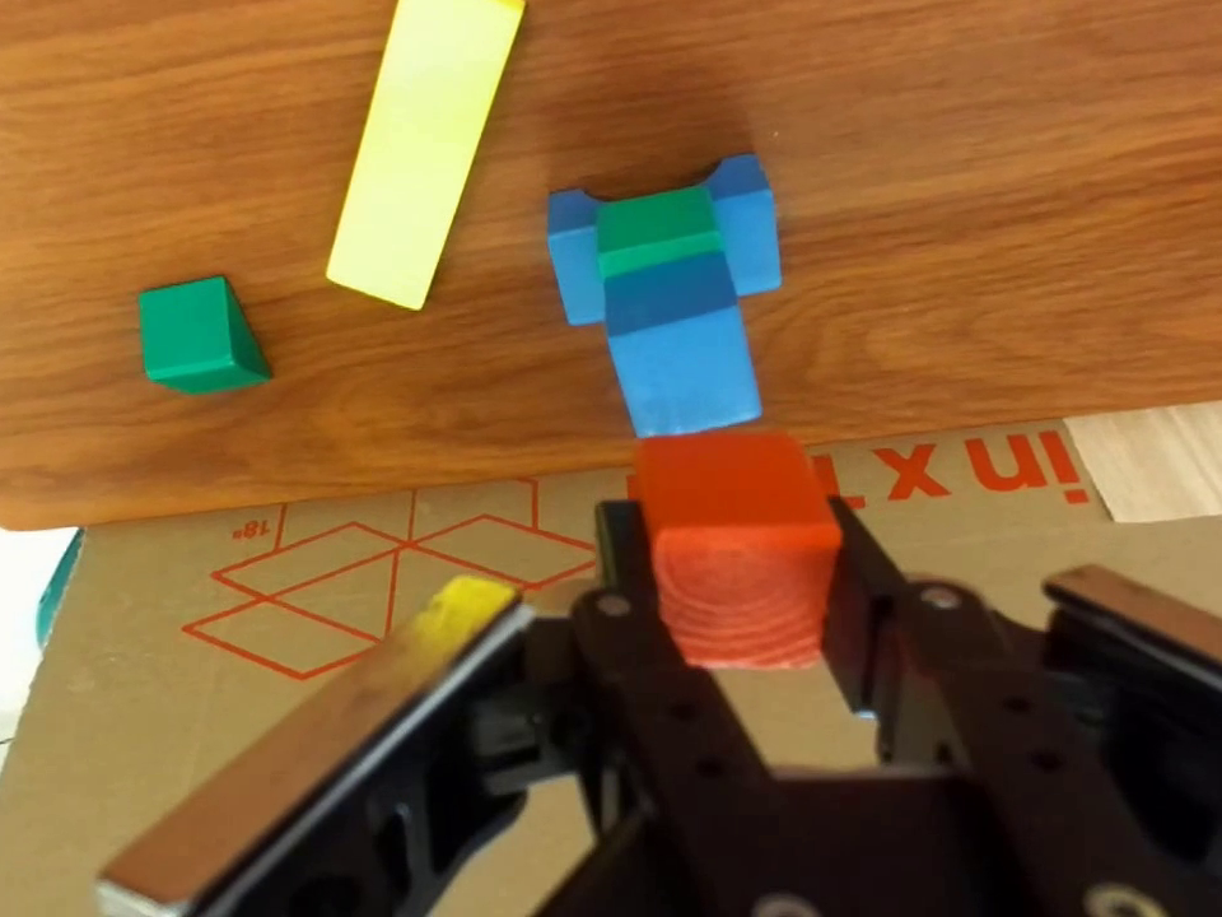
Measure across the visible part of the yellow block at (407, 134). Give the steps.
Real size: about 3.0 cm
Edges: (367, 121), (473, 157)
Size in pixels = sqrt((473 - 367)^2 + (157 - 121)^2) = 112 px
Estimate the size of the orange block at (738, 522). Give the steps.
Real size: about 4.2 cm
Edges: (735, 433), (745, 666)
Size in pixels = sqrt((745 - 735)^2 + (666 - 433)^2) = 233 px
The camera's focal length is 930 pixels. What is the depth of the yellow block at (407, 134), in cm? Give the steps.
Depth = focal length * real size / size in pixels = 930 * 3.0 / 112 = 24.9 cm
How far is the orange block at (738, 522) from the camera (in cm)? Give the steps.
Depth = focal length * real size / size in pixels = 930 * 4.2 / 233 = 16.8 cm
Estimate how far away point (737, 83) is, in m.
0.254
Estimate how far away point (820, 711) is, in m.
0.288
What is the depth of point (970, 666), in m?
0.106
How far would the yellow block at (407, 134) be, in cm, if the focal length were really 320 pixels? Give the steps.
Depth = focal length * real size / size in pixels = 320 * 3.0 / 112 = 8.6 cm
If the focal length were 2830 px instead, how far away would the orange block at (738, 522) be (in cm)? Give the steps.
Depth = focal length * real size / size in pixels = 2830 * 4.2 / 233 = 51.0 cm
